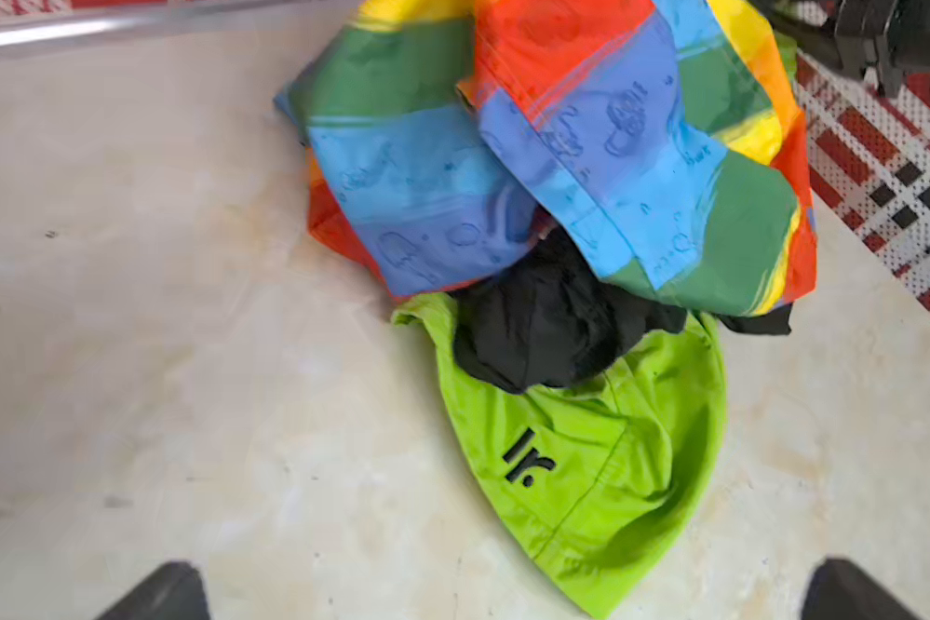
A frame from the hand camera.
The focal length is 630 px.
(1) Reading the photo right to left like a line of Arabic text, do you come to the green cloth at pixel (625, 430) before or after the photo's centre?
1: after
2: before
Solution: 2: before
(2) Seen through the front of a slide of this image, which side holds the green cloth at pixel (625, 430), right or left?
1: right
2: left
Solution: 1: right
